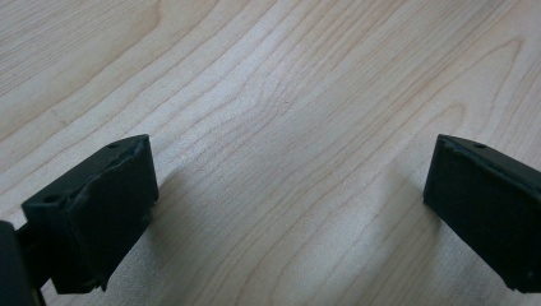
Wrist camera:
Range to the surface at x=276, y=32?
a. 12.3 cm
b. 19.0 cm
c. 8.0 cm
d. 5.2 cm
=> a.
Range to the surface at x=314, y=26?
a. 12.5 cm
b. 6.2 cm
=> a.
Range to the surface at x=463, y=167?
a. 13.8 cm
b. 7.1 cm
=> b.
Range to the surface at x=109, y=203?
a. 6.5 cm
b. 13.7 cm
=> a.
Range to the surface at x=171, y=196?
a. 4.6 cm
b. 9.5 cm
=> b.
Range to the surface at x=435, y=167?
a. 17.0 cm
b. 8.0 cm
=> b.
